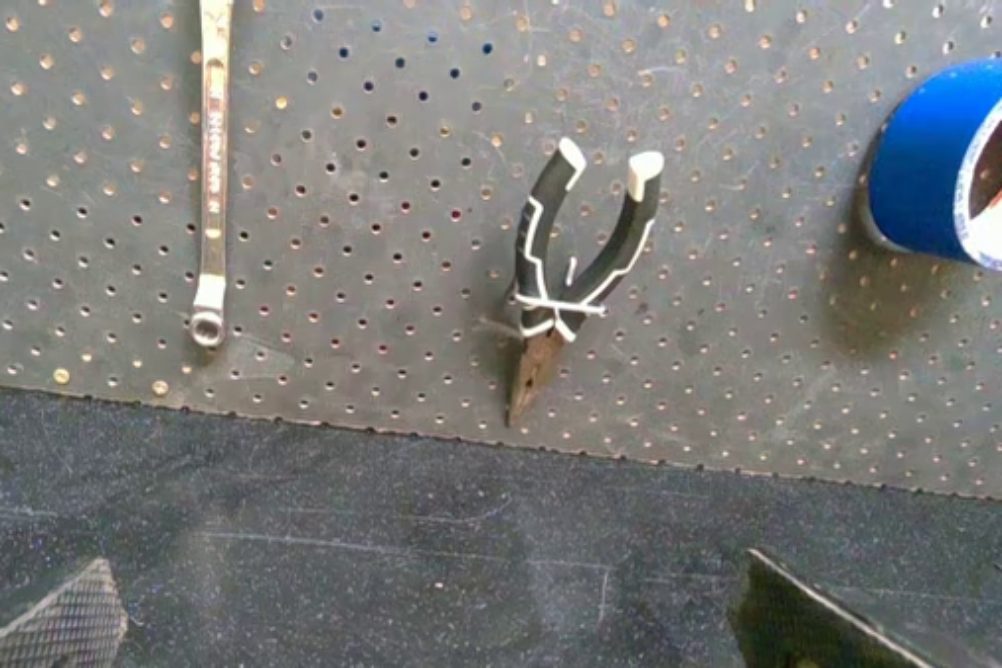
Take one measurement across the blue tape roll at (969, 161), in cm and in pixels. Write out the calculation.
Actual size ≈ 9.1 cm
Opposite edges: (960, 66), (960, 259)
Size in the image = 259 - 66 = 193 px
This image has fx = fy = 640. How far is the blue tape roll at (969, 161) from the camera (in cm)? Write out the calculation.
Depth = focal length * actual size / size in the image = 640 * 9.1 / 193 = 30.2 cm
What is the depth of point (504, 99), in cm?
30.3
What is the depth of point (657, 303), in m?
0.35
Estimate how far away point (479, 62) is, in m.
0.29
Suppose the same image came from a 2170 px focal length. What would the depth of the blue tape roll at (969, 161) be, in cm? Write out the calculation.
Depth = focal length * actual size / size in the image = 2170 * 9.1 / 193 = 102.3 cm
